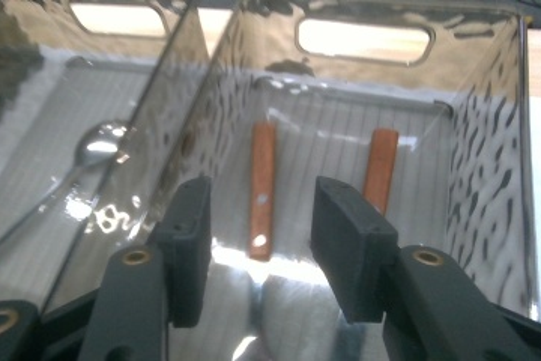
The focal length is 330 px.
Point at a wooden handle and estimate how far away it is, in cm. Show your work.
Pixel: (265, 131)
Endpoints: (259, 259), (264, 122)
Size in the image = sqrt((264 - 259)**2 + (259 - 122)**2) = 137 px
Physical size ~ 9.8 cm
Distance from the camera = focal length * physical size / size in the image = 330 * 9.8 / 137 = 23.6 cm
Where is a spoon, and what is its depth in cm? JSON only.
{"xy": [96, 148], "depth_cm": 26.3}
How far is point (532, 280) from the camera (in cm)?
11.3
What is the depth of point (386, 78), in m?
0.235
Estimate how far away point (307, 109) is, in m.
0.255
